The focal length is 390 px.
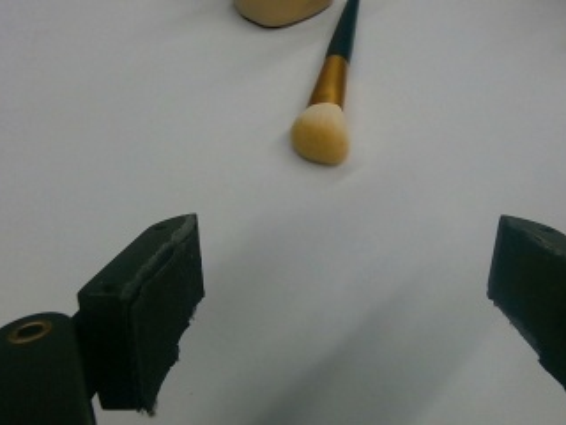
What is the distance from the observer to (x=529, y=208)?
0.621 ft

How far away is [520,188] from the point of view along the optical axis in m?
0.196

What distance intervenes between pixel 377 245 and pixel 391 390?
0.214 feet

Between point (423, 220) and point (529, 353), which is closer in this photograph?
point (529, 353)

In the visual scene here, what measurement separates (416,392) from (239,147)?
15.4 cm

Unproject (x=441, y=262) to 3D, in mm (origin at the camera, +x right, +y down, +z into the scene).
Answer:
(75, 24, 176)

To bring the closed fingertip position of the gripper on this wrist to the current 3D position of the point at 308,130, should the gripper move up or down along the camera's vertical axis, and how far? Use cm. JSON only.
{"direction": "up", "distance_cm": 5.0}

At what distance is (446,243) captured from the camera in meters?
0.182

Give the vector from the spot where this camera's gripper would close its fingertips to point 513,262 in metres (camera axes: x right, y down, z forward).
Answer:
(0.034, 0.004, -0.029)

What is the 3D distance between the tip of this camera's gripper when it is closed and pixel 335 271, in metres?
0.069

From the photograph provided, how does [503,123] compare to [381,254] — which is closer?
[381,254]

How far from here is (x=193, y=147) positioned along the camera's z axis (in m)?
0.226

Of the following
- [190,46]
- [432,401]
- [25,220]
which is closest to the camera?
[432,401]

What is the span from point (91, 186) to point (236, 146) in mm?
81

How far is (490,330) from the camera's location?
15.7 cm

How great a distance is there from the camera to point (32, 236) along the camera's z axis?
0.200 metres

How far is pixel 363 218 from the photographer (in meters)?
0.193

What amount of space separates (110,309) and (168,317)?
0.053 feet

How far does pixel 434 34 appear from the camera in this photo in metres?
0.274

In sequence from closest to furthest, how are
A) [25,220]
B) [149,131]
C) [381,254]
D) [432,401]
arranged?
[432,401], [381,254], [25,220], [149,131]

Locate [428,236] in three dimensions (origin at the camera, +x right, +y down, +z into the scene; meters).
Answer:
(0.072, 0.012, 0.185)

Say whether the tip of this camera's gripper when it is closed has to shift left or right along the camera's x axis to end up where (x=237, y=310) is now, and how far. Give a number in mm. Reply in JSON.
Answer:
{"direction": "left", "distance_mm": 38}

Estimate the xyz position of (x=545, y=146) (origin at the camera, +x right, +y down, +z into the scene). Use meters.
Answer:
(0.153, -0.039, 0.211)

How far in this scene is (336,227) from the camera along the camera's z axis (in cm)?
19.1

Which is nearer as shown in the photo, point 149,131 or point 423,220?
point 423,220

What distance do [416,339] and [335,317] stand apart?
0.035 meters

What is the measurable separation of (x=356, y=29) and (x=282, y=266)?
0.198 metres
